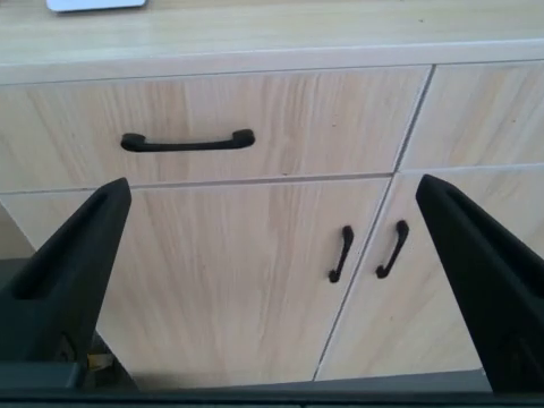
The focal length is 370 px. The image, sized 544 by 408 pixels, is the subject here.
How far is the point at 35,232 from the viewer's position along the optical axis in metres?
0.469

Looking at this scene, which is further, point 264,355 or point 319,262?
point 264,355

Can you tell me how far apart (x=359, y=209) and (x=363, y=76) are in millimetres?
212

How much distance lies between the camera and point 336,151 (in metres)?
0.420

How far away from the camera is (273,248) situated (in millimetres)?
571

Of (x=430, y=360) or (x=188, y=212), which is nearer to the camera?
(x=188, y=212)

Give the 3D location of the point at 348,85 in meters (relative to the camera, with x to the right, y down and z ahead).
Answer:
(0.071, -0.111, 0.355)

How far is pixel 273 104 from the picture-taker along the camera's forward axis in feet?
1.173

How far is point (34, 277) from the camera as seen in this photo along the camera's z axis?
0.253 feet

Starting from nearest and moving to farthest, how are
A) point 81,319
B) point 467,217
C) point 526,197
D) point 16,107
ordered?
1. point 81,319
2. point 467,217
3. point 16,107
4. point 526,197

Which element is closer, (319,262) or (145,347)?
(319,262)

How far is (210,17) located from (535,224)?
59.0cm

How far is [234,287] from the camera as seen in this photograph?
2.165 feet

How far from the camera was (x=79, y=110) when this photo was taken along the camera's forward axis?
33.1 centimetres

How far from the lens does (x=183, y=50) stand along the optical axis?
0.318 metres

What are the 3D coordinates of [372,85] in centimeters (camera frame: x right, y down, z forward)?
(9.4, -11.3, 36.0)

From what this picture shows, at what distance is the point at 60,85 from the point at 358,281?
55.3 centimetres

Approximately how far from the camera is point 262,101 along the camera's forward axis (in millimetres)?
352

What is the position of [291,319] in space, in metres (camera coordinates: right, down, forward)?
(0.039, 0.241, 0.780)

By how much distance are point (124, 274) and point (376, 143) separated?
1.419 feet

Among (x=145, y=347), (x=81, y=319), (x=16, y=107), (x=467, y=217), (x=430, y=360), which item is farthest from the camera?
(x=430, y=360)

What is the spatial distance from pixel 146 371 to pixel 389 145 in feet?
2.656

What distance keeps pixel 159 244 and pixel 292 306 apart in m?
0.329
